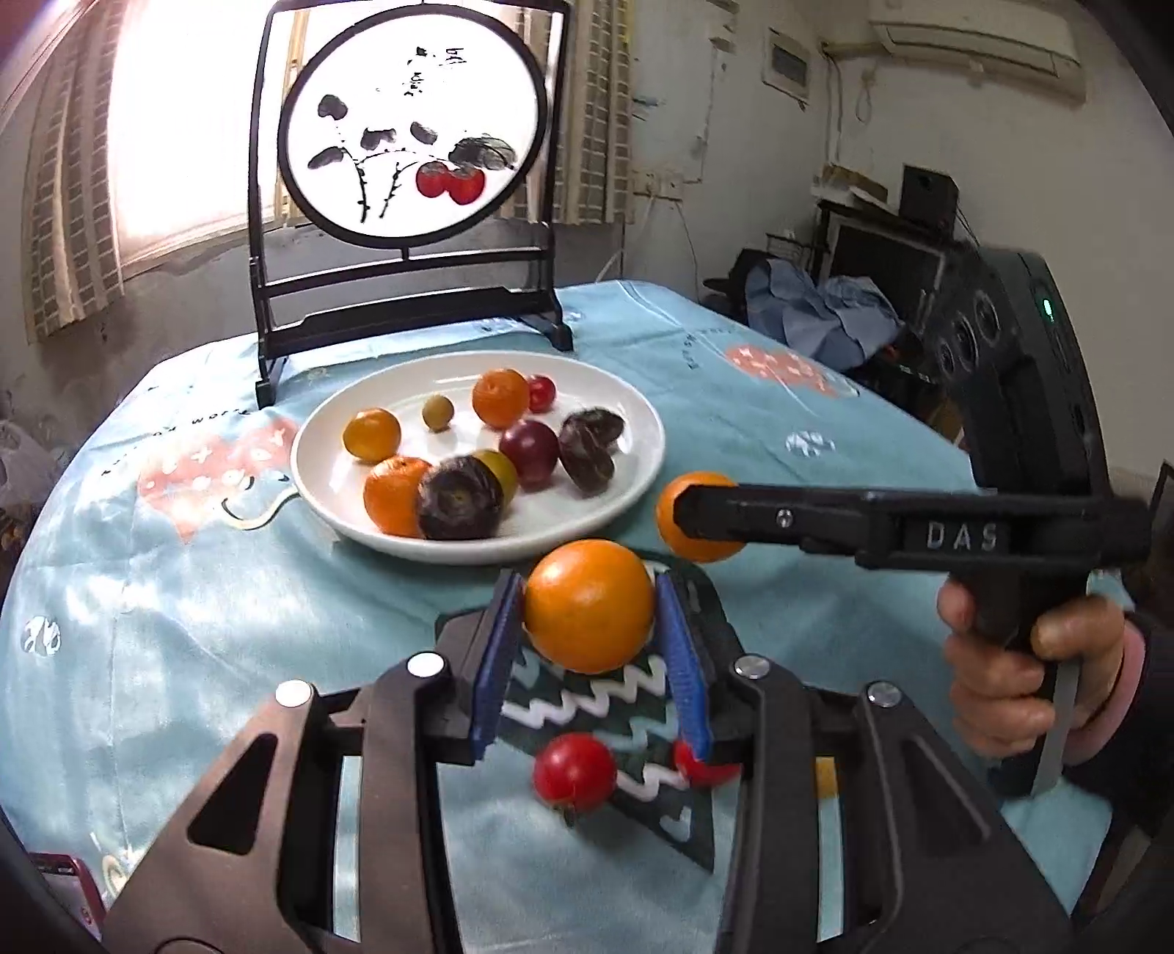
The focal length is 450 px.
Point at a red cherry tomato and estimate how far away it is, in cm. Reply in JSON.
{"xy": [541, 393], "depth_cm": 35.8}
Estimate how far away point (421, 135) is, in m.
0.362
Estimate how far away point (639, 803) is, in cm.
13.7
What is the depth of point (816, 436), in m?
0.350
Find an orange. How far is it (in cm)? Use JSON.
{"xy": [589, 606], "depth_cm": 11.0}
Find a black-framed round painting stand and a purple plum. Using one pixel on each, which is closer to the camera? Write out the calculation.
Black-framed round painting stand: at (412, 125), depth ≈ 35.1 cm
Purple plum: at (530, 450), depth ≈ 26.7 cm
Comparison: 26.7 < 35.1
Closer: purple plum
